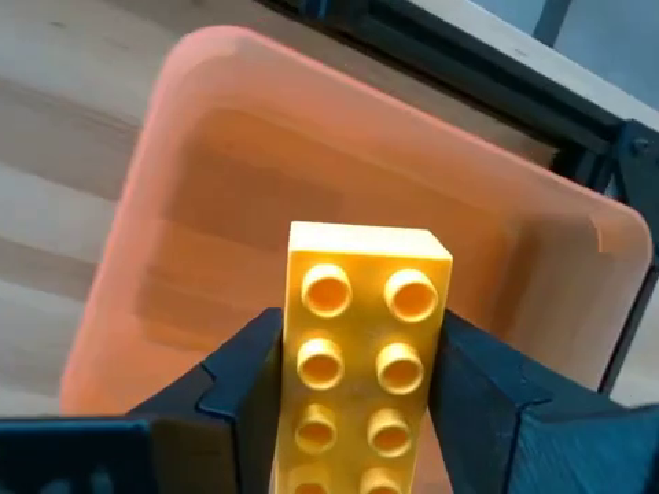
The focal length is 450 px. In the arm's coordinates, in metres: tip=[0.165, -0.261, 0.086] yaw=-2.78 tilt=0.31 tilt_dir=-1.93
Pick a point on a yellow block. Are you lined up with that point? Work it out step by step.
Yellow block: at (365, 343)
Where the gripper would land: (352, 322)
Gap right in the picture ≈ -0.004 m
Gap up in the picture ≈ 0.001 m
Picture right, in the arm's axes = (cos(yaw), sin(yaw)) = (cos(-2.78), sin(-2.78)) = (-0.935, -0.354)
Picture up, in the arm's axes = (-sin(yaw), cos(yaw)) = (0.354, -0.935)
Move = gap right × picture right + gap up × picture up = -0.004 × (-0.935, -0.354) + 0.001 × (0.354, -0.935) = (0.004, 0.000) m
Target = tip + move = (0.165, -0.261) + (0.004, 0.000) = (0.169, -0.261) m
Length of the move = √(0.004² + 0.000²) = 0.004 m
Lined up (within 0.02 m)? 0.004 < 0.02, so yes
